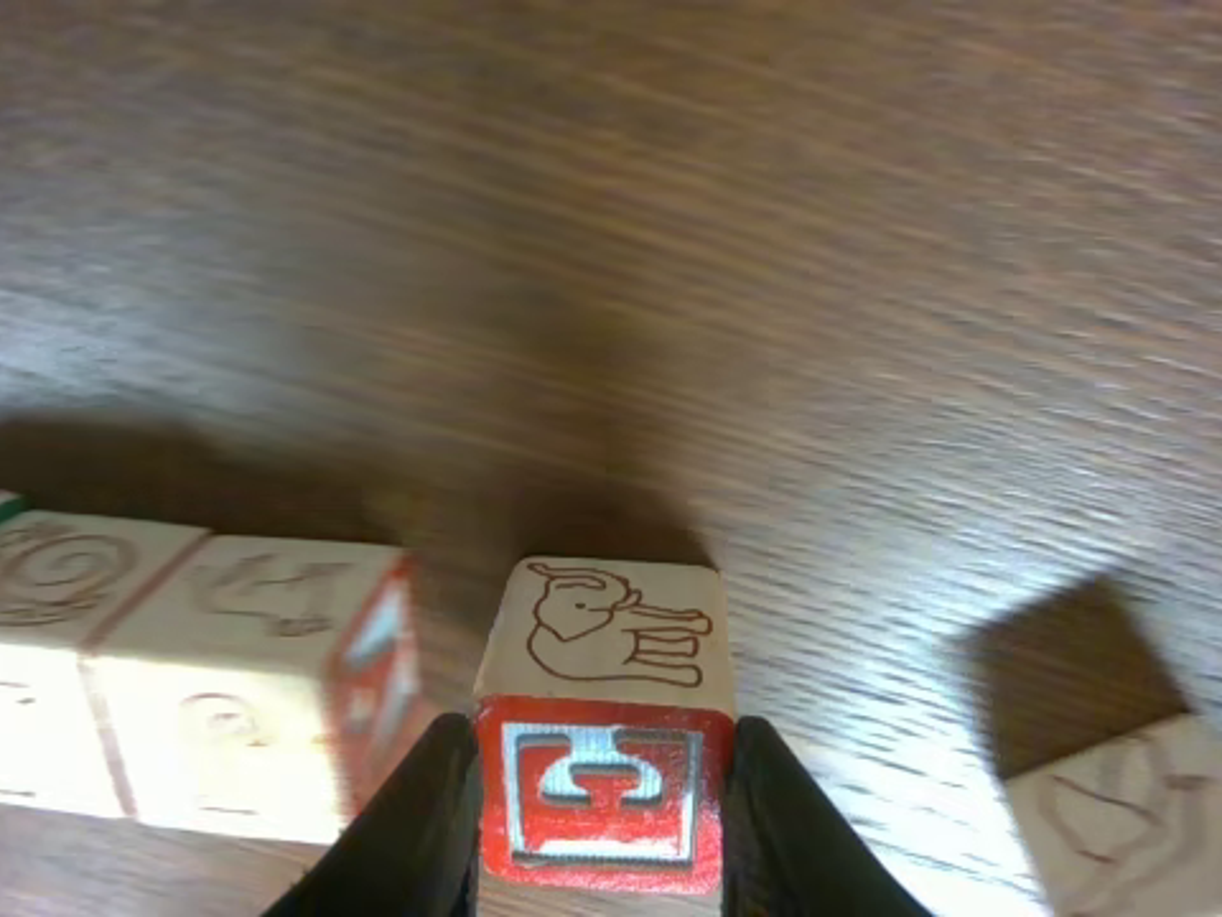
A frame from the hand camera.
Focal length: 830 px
**Question:** How much is the width of the snail block at <258, 666> in cm?
**Answer:** 4.4 centimetres

**Question:** What depth does the camera see the snail block at <258, 666> at in cm?
**Answer:** 9.9 centimetres

**Question:** Calculate the distance from the red-and-white block at <602, 683> to the snail block at <258, 666>. Measure in cm.
**Answer:** 4.2 centimetres

**Question:** The red-and-white block at <602, 683> is how far from the camera in cm?
**Answer:** 9.0 centimetres

